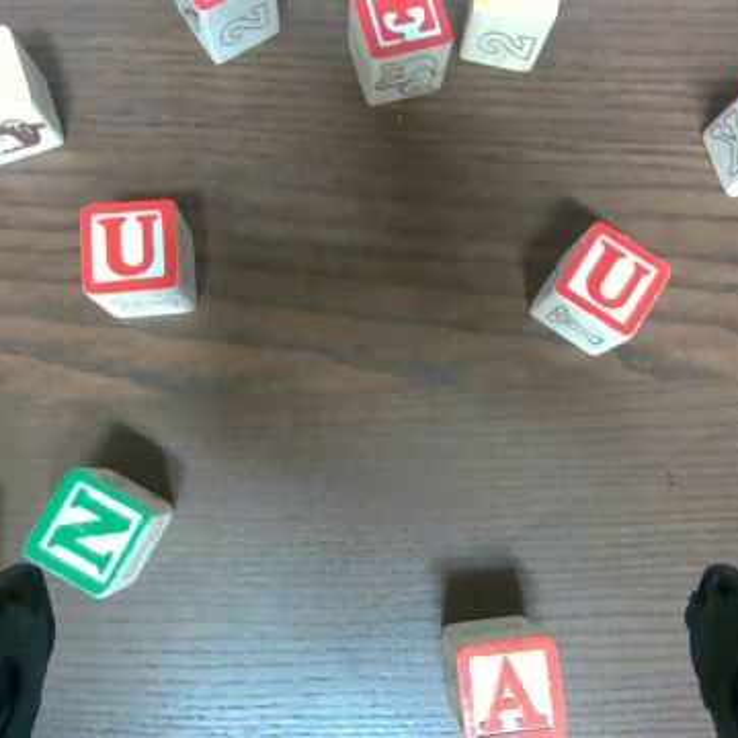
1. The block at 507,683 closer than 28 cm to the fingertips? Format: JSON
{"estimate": true}
